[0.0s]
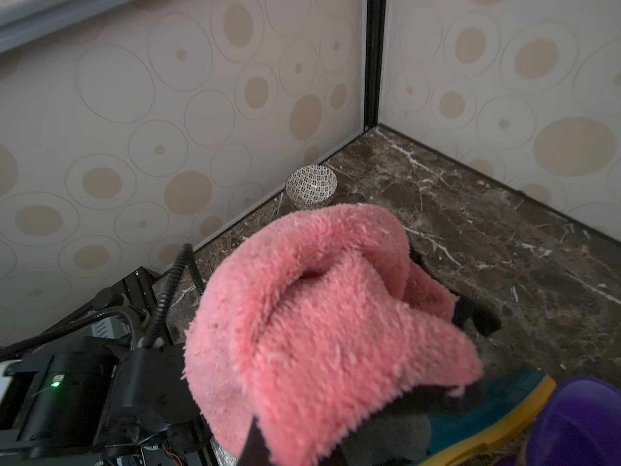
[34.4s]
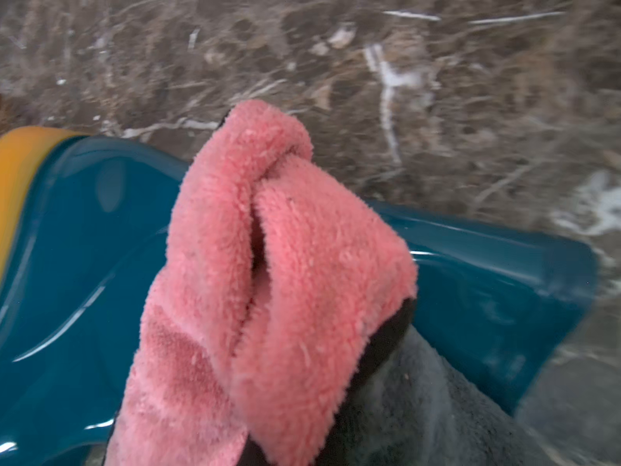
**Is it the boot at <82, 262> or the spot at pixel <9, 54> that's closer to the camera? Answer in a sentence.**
Out of the boot at <82, 262> and the spot at pixel <9, 54>, closest to the camera is the boot at <82, 262>.

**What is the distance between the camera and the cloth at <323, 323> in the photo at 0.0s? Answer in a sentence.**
From the lens, the cloth at <323, 323> in the photo at 0.0s is about 2.7 in away.

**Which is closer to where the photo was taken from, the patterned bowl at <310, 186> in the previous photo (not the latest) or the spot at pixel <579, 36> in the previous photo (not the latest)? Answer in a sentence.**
Between the spot at pixel <579, 36> in the previous photo (not the latest) and the patterned bowl at <310, 186> in the previous photo (not the latest), the nearer to the camera turns out to be the spot at pixel <579, 36> in the previous photo (not the latest).

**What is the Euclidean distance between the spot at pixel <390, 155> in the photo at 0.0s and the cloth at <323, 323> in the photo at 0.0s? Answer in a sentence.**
The spot at pixel <390, 155> in the photo at 0.0s and the cloth at <323, 323> in the photo at 0.0s sit about 26.7 in from each other.

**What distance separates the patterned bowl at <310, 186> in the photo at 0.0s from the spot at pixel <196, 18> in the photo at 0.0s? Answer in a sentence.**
The segment joining the patterned bowl at <310, 186> in the photo at 0.0s and the spot at pixel <196, 18> in the photo at 0.0s has a length of 14.2 in.

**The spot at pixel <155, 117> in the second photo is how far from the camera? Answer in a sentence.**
The spot at pixel <155, 117> in the second photo is at a depth of 7.5 in.

